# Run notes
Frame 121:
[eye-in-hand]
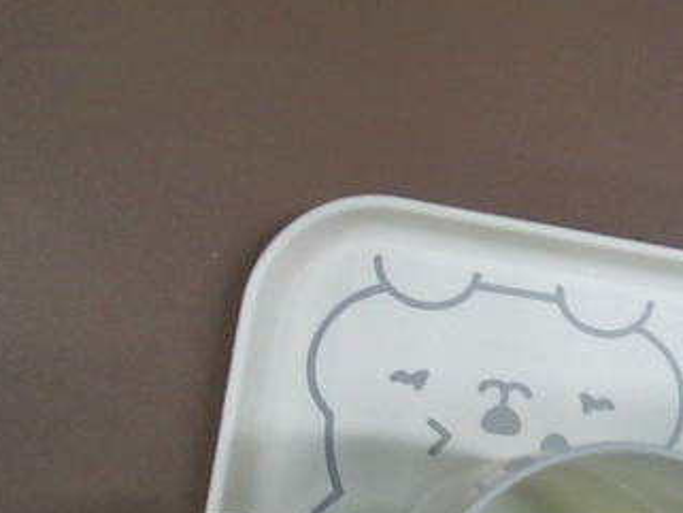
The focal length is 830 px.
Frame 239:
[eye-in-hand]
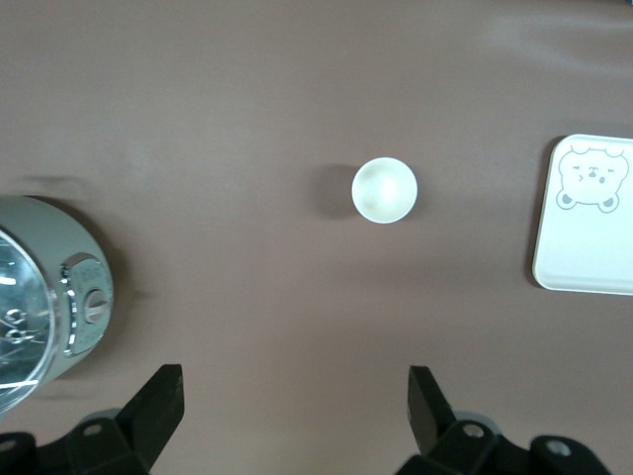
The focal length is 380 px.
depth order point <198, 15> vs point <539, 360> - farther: point <539, 360>
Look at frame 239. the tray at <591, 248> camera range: 552 millimetres
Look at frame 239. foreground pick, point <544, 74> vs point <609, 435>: point <544, 74>
